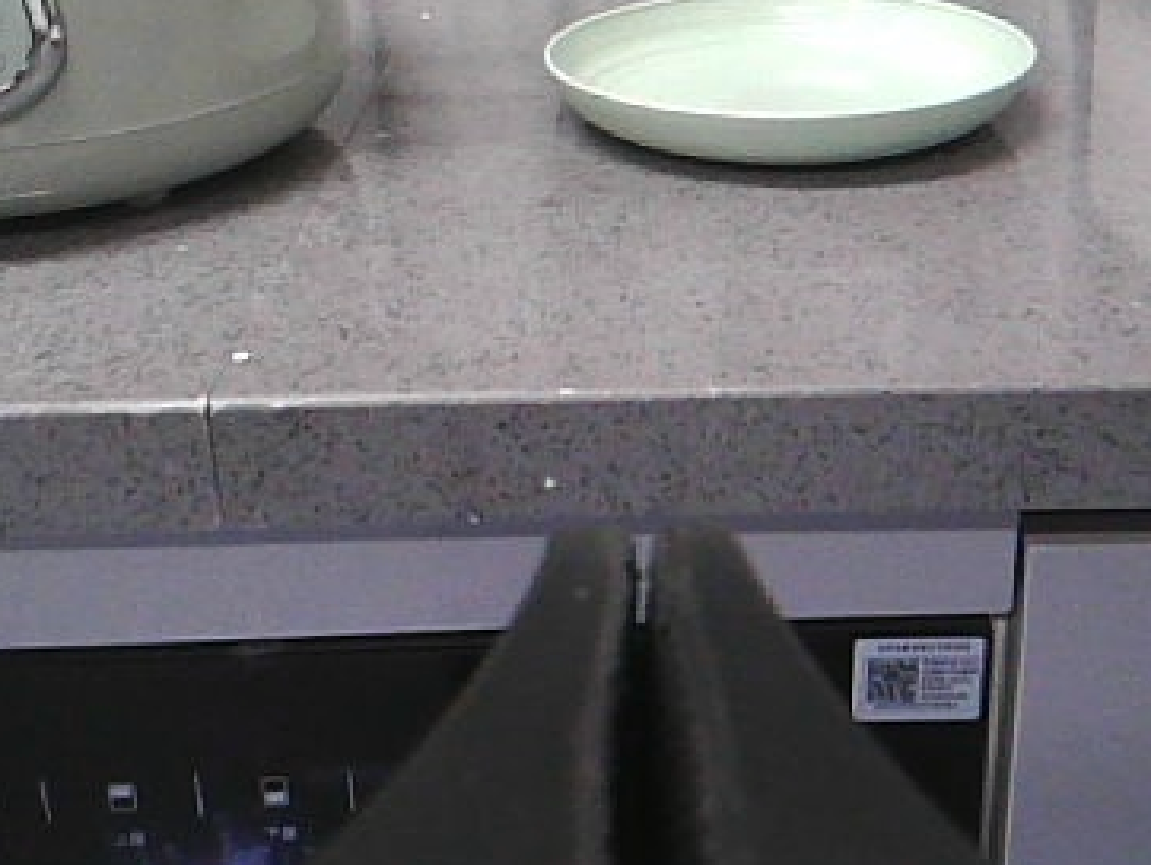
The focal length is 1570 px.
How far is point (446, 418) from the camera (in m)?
0.43
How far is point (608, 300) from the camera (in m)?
0.49
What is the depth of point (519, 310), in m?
0.48
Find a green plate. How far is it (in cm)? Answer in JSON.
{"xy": [783, 74], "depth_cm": 68.5}
